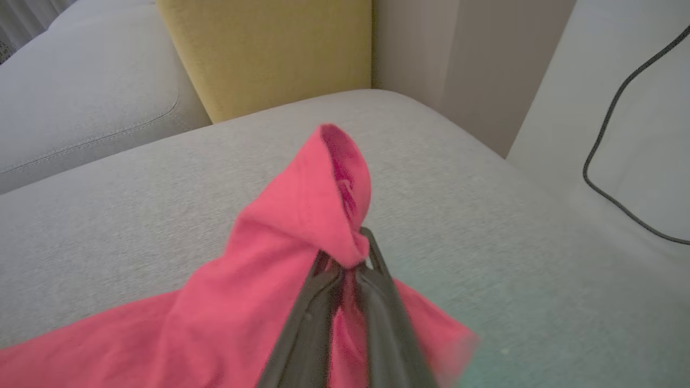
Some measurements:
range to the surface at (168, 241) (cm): 20.2
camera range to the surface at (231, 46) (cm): 36.9
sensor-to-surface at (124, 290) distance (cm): 17.7
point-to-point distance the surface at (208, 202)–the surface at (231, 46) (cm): 27.1
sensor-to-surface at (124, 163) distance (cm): 28.4
